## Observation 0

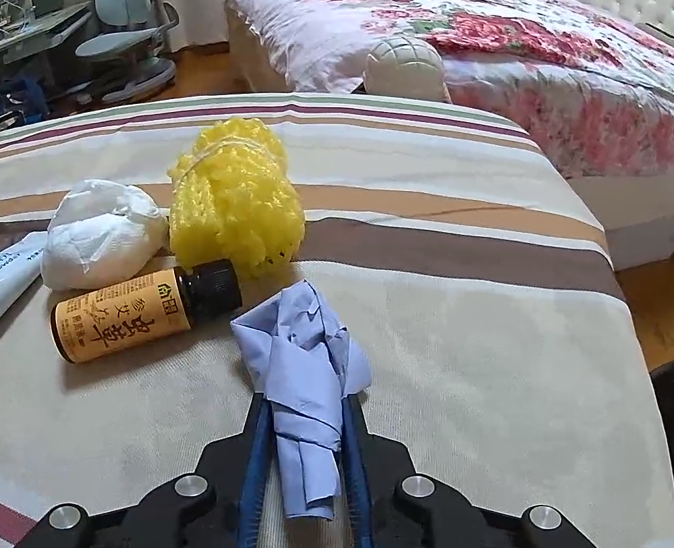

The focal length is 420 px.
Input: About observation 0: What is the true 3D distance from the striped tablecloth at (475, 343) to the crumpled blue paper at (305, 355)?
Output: 6.9 centimetres
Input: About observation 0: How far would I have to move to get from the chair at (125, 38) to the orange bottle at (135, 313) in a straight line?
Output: 222.4 centimetres
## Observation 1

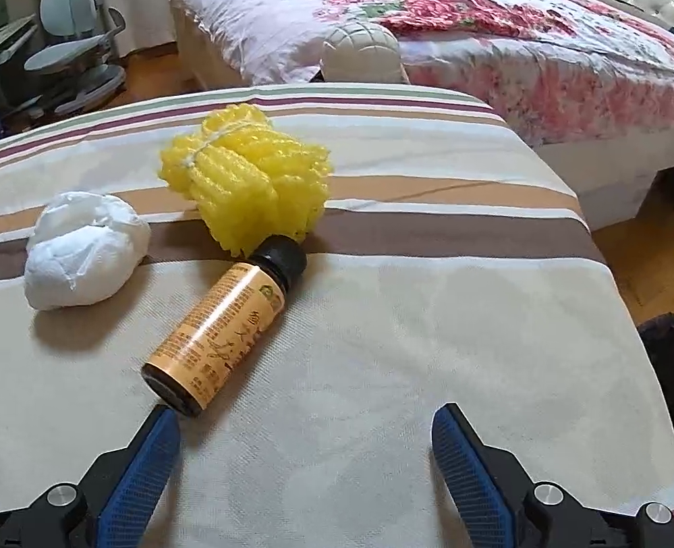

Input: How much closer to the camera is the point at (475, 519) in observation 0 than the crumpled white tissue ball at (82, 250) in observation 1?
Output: 6.7 centimetres
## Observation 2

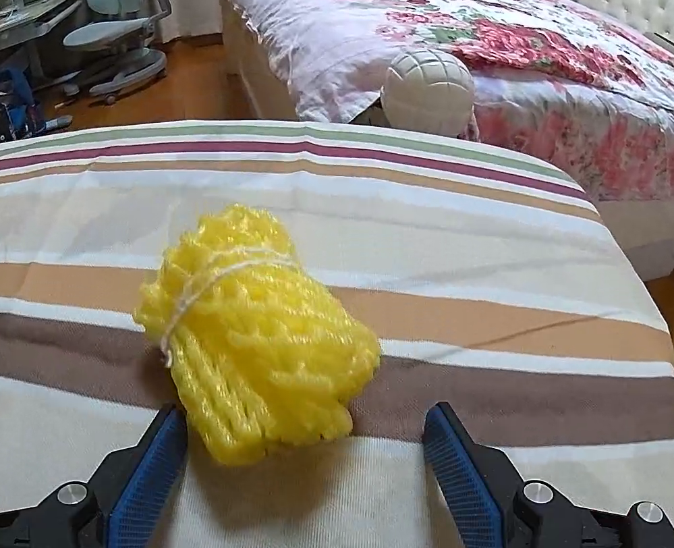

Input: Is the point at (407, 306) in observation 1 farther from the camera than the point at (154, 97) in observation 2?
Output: no
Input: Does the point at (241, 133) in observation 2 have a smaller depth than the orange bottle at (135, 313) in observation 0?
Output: no
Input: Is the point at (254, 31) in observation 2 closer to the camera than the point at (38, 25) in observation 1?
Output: yes
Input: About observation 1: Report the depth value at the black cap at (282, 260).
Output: 14.5 centimetres
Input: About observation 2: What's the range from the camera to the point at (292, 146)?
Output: 23.2 centimetres
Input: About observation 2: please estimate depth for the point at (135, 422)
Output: 11.4 centimetres
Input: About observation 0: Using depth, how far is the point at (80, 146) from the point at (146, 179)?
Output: 10.1 centimetres
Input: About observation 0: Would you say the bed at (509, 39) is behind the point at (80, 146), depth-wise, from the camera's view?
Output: yes
